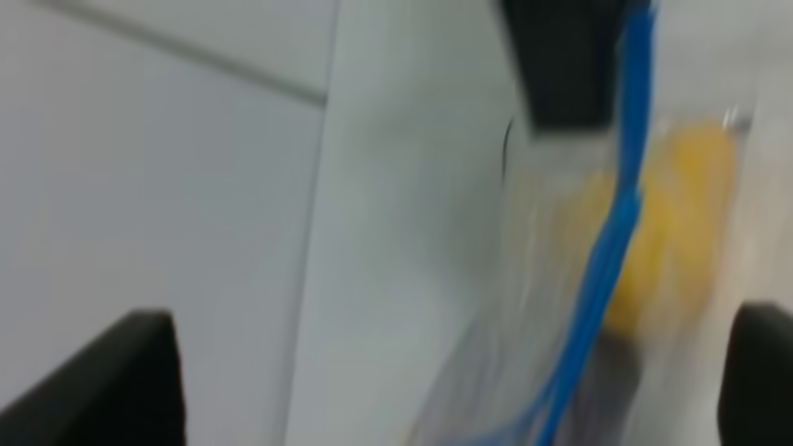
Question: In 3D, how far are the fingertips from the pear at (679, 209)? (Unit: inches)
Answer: 11

